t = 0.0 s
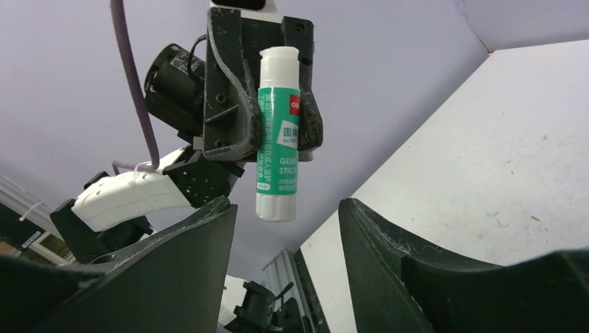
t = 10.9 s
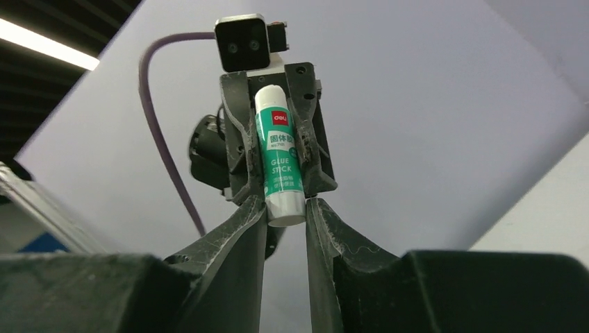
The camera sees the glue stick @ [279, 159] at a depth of fourteen centimetres.
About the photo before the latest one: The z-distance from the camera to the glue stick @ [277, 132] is fourteen centimetres.
